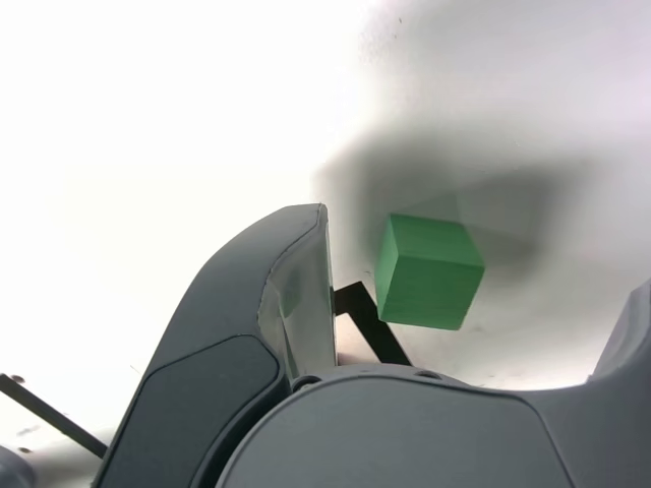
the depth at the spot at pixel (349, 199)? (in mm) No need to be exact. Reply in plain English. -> I'd say 201 millimetres.
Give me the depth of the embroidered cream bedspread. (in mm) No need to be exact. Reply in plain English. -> I'd need a view that shows the embroidered cream bedspread, and this one doesn't.
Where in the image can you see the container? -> I don't see any container in this image.
